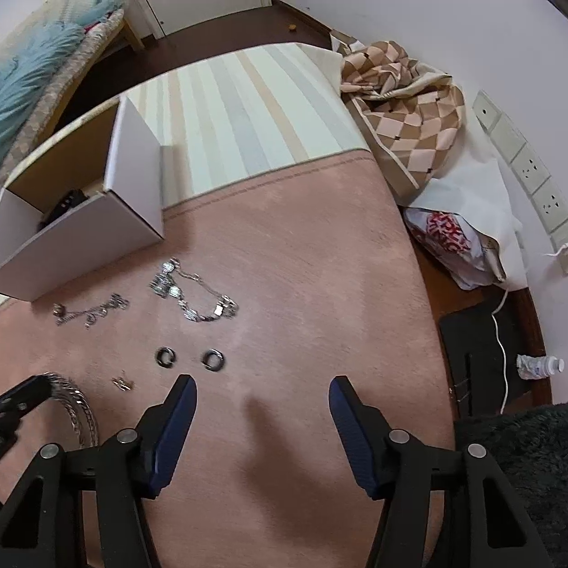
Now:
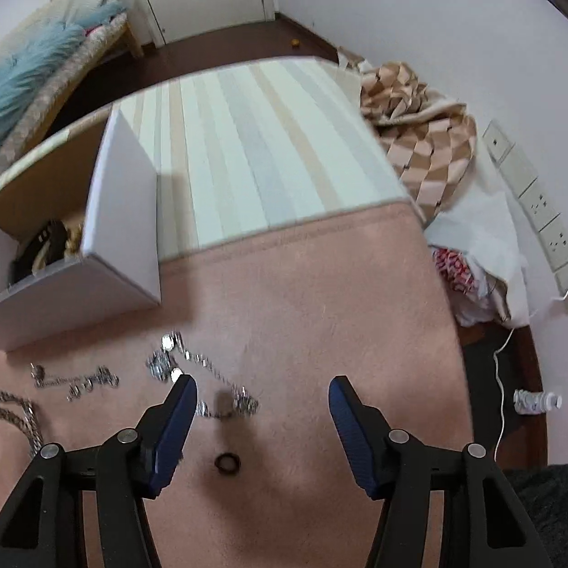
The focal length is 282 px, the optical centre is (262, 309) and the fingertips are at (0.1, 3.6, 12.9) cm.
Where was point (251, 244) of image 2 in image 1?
[234, 189]
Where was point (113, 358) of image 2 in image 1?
[123, 286]
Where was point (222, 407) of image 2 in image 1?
[211, 312]
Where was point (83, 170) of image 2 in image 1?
[97, 153]
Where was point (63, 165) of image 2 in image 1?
[79, 147]
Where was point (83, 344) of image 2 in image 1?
[98, 280]
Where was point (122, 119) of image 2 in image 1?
[130, 103]
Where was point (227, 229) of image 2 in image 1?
[216, 182]
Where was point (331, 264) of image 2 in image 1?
[299, 200]
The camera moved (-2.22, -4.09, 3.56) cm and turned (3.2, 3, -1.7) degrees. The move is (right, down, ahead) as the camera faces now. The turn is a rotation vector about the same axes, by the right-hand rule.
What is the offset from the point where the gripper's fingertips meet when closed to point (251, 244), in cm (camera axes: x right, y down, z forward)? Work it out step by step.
Match in image 1: (234, 189)
Lens distortion: too large to triangulate
Estimated depth ~ 16.7 cm
Right of the camera = (x - centre x) * depth / focal length = (251 - 262) * 16.7 / 282 = -0.7 cm
Down from the camera = (y - centre y) * depth / focal length = (244 - 309) * 16.7 / 282 = -3.8 cm
From the fingertips = (right, down, depth) - fingertips = (-0.7, -3.8, 16.7) - (0.1, 3.6, 12.9) = (-0.8, -7.4, 3.8) cm
Would the fingertips close on that exact spot? no
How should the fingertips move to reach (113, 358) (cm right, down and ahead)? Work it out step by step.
Match in image 1: (123, 286)
Lens distortion: too large to triangulate
Estimated depth ~ 15.7 cm
Right of the camera ~ -9.4 cm
Down from the camera ~ 3.1 cm
From the fingertips = (right, down, depth) - fingertips = (-9.4, 3.1, 15.7) - (0.1, 3.6, 12.9) = (-9.5, -0.5, 2.8) cm
Would the fingertips close on that exact spot? no
